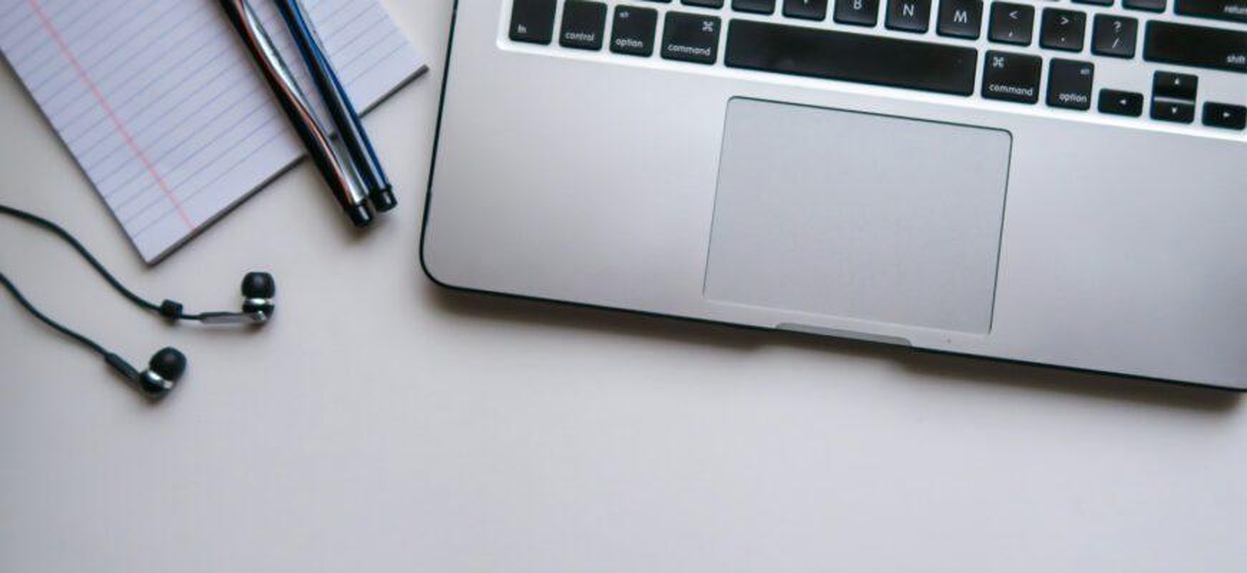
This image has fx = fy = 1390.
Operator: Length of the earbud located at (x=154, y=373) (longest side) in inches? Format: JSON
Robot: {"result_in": 1.1}
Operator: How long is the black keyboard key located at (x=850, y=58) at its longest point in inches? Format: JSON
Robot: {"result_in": 3.4}
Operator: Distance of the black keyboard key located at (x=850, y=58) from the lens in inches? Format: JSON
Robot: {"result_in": 19.2}
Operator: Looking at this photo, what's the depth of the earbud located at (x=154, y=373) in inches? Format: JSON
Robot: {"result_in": 20.0}
